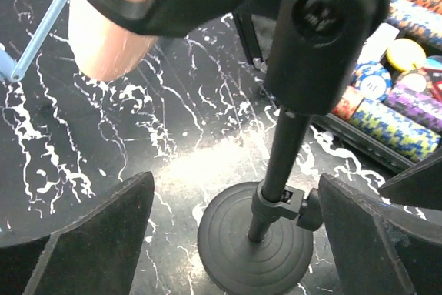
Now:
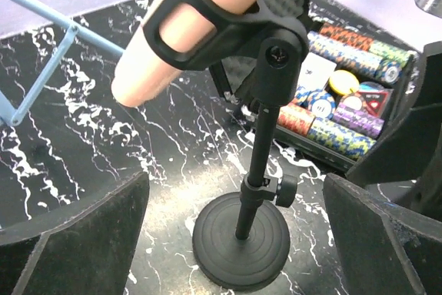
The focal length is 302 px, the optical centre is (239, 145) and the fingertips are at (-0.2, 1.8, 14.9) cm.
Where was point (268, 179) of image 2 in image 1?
[290, 192]
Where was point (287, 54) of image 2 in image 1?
[342, 15]
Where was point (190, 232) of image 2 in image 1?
[196, 224]
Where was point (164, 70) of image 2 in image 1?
[119, 35]
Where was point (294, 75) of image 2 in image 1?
[349, 61]
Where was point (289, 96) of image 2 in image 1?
[333, 101]
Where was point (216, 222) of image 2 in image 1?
[227, 217]
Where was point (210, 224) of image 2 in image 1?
[219, 218]
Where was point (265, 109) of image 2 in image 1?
[289, 113]
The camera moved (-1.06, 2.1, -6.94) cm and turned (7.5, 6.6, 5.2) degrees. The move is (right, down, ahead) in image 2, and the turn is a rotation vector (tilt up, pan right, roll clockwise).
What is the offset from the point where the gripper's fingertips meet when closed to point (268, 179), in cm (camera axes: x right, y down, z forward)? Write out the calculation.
Match in image 1: (290, 192)
Lens distortion: small
With the camera's turn undone = (290, 192) rotated by (-7.5, -6.6, -5.2) degrees = (262, 229)
Parallax in y = 229 - 179 = 50 px
Pixels from centre = 229 - 145 = 84 px
Depth = (focal length · move down - pixels from centre · move ahead) / parallax = (302 · 2.1 - 84 · (-6.94)) / 50 = (634.2 - (-582.96)) / 50 = 1217.16 / 50 = 24.3 cm
Right of the camera = (x - centre x) · depth / focal length = (268 - 239) · 24.3 / 302 = 2.3 cm
Down from the camera = (y - centre y) · depth / focal length = (179 - 145) · 24.3 / 302 = 2.7 cm
From the fingertips = (right, down, depth) - fingertips = (2.3, 2.7, 24.3) - (-0.2, 1.8, 14.9) = (2.5, 0.9, 9.4) cm
Between the fingers? no
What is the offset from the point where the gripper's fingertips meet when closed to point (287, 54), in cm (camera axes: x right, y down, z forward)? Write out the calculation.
Match in image 1: (342, 15)
Lens distortion: small
With the camera's turn undone = (342, 15) rotated by (-7.5, -6.6, -5.2) degrees = (291, 56)
Parallax in x = 291 - 287 = 4 px, too small to triangulate
Estimated depth ≈ 13.2 cm
Right of the camera = (x - centre x) · depth / focal length = (287 - 239) · 13.2 / 302 = 2.1 cm
Down from the camera = (y - centre y) · depth / focal length = (54 - 145) · 13.2 / 302 = -4.0 cm
From the fingertips = (right, down, depth) - fingertips = (2.1, -4.0, 13.2) - (-0.2, 1.8, 14.9) = (2.3, -5.8, -1.7) cm
Between the fingers? no
